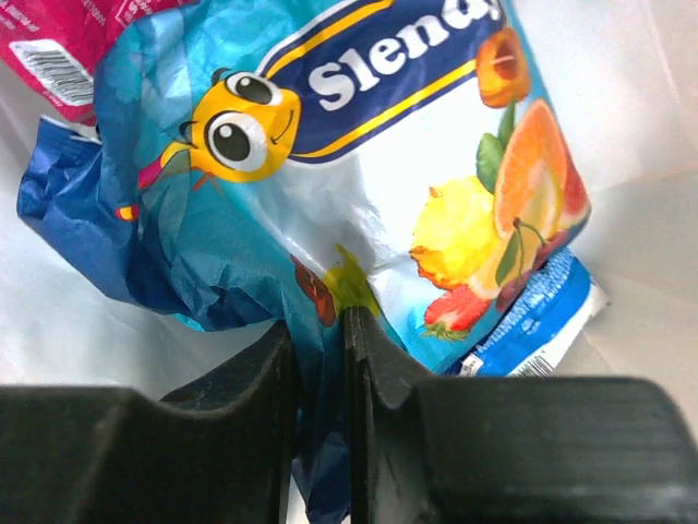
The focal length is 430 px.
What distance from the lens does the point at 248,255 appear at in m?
0.117

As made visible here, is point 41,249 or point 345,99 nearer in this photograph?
point 345,99

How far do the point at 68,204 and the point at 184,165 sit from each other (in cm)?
3.3

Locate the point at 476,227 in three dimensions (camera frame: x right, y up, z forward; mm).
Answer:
(40, 12, 136)

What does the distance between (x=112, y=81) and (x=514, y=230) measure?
0.127m

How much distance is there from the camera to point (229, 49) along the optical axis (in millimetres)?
111

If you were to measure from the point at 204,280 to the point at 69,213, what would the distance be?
0.040 meters

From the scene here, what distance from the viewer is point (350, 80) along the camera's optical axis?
4.47 inches

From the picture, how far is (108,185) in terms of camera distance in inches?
4.50

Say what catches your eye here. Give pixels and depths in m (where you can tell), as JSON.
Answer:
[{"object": "magenta pouch", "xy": [65, 38]}, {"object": "blue snack pouch", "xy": [360, 197], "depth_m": 0.121}]

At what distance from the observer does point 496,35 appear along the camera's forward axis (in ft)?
0.398

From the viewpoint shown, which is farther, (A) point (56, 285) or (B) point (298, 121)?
(A) point (56, 285)

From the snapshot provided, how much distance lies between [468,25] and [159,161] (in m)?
0.092

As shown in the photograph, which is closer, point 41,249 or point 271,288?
point 271,288

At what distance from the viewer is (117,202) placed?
115mm

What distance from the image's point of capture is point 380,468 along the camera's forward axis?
0.184 ft

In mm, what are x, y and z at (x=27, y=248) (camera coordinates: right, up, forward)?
(-105, 6, 138)

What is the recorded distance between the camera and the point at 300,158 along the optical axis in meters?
0.117
